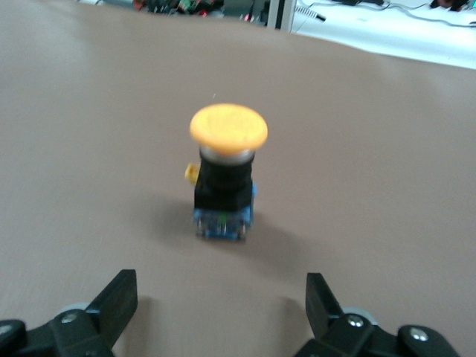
The straight-line distance between the gripper tips and the button at pixel [223, 178] is 0.066m.
